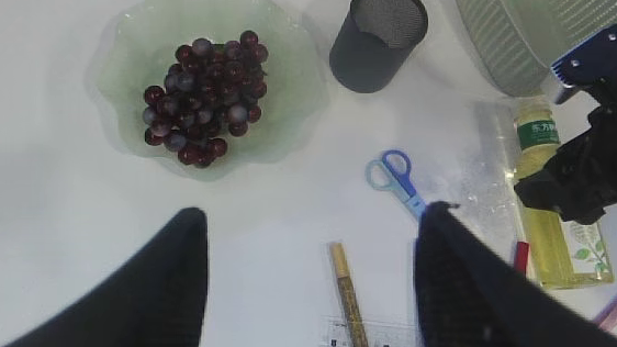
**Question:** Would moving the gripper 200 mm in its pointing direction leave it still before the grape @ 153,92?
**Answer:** yep

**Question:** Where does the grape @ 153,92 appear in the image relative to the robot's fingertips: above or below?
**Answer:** above

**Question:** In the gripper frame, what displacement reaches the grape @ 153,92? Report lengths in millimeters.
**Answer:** 141 mm left, then 95 mm down, then 356 mm forward

